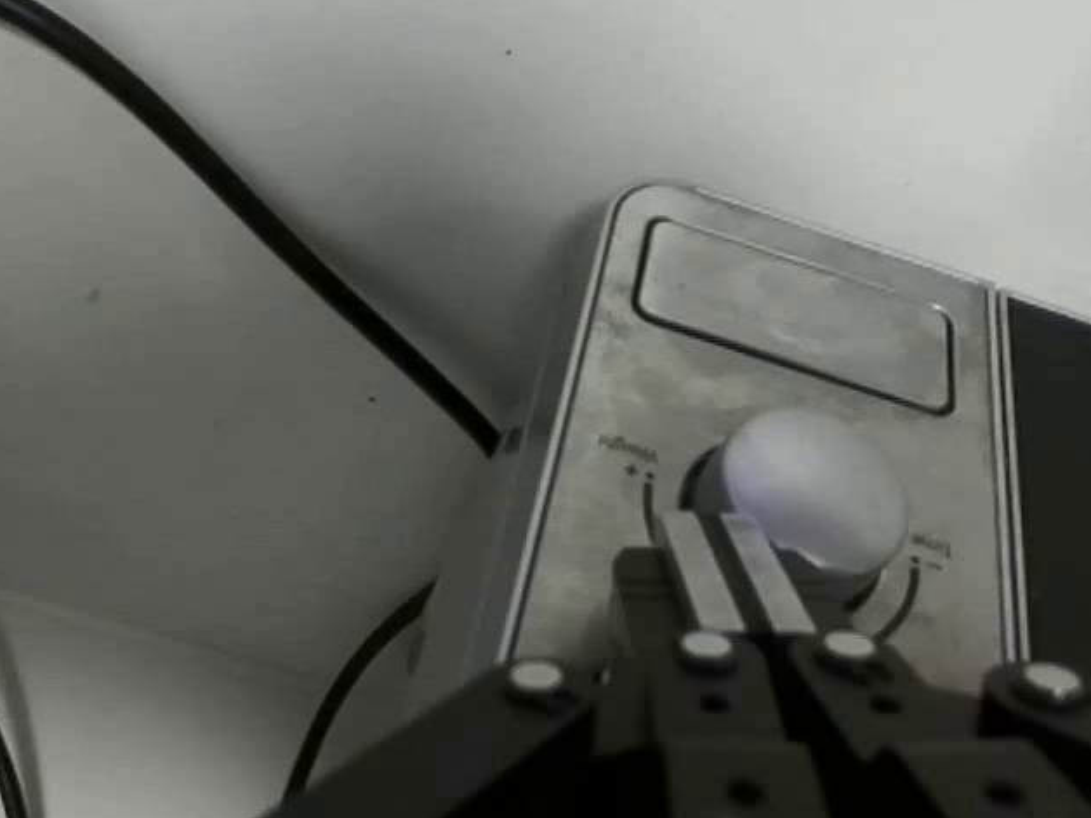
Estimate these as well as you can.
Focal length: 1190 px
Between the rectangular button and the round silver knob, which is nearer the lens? the round silver knob
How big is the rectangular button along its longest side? 2.4in
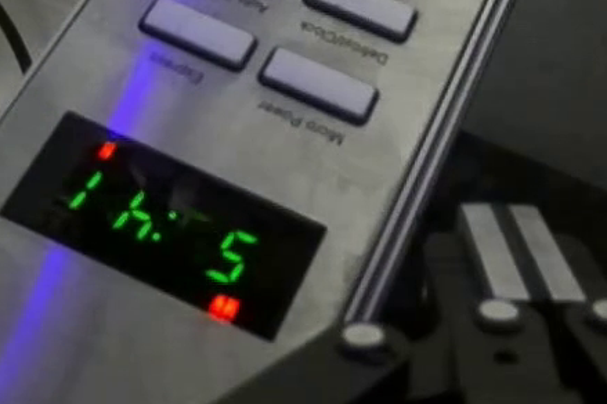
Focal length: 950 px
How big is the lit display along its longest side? 2.2in
